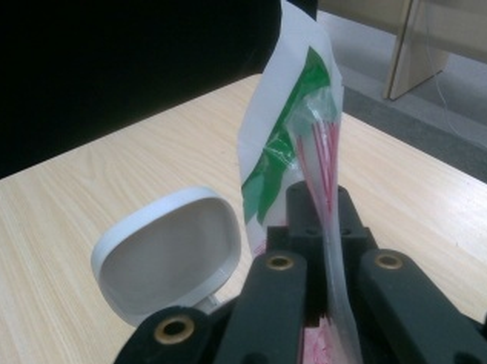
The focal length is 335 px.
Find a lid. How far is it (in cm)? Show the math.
Position in the image: (168, 254)
Opposite edges: (100, 290), (237, 222)
Span in the image = sqrt((237 - 100)**2 + (290 - 222)**2) = 153 px
True span ~ 7.5 cm
Depth = focal length * true span / span in the image = 335 * 7.5 / 153 = 16.4 cm
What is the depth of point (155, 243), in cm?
15.9
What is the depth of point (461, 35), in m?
1.486
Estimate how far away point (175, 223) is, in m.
0.161
